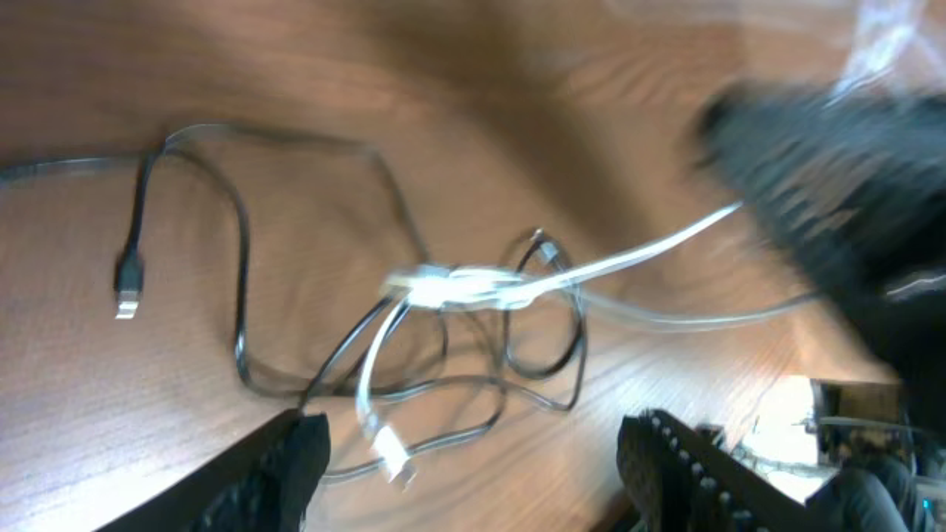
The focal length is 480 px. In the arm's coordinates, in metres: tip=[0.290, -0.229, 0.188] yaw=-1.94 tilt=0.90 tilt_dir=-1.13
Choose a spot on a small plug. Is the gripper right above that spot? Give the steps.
Small plug: at (129, 271)
Spot straight below the gripper: (217, 372)
Offset right in the picture ≈ -0.043 m
Offset up in the picture ≈ 0.048 m
Picture right, in the arm's axes = (cos(yaw), sin(yaw)) = (cos(-1.94), sin(-1.94)) = (-0.361, -0.933)
Picture up, in the arm's axes = (-sin(yaw), cos(yaw)) = (0.933, -0.361)
Move = offset right × picture right + offset up × picture up = -0.043 × (-0.361, -0.933) + 0.048 × (0.933, -0.361) = (0.060, 0.023) m
New position = tip + move = (0.290, -0.229) + (0.060, 0.023) = (0.350, -0.206) m
Length of the move = √(0.060² + 0.023²) = 0.064 m
Lined up (within 0.02 m)? 0.064 ≥ 0.02, so no
